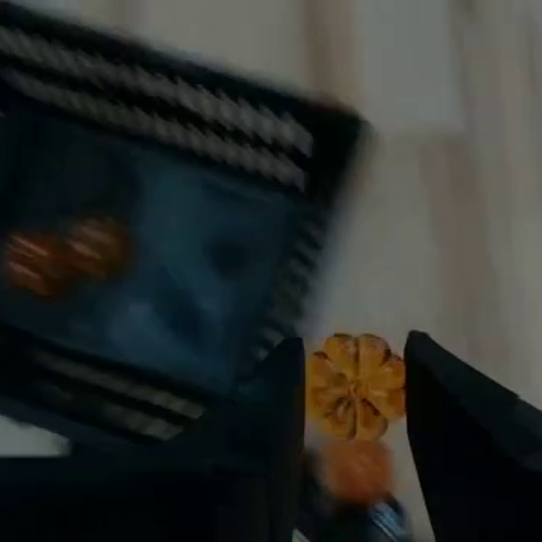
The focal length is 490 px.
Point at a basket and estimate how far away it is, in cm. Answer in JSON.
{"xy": [18, 125], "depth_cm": 19.3}
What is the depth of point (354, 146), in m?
0.143
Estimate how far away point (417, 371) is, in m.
0.089
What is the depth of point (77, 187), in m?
0.191
